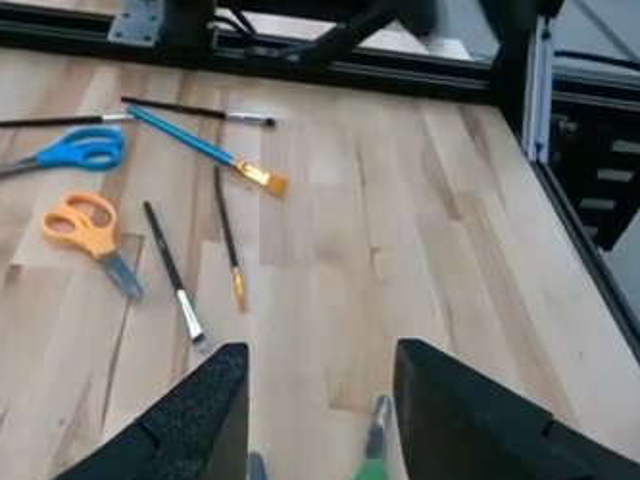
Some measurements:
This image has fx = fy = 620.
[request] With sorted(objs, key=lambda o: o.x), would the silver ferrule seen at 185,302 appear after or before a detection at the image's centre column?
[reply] before
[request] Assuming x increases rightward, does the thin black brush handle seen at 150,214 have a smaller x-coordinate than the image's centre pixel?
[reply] yes
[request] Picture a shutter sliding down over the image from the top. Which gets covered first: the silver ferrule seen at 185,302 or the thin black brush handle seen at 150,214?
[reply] the thin black brush handle
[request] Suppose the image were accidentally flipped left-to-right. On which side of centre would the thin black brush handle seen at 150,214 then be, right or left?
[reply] right
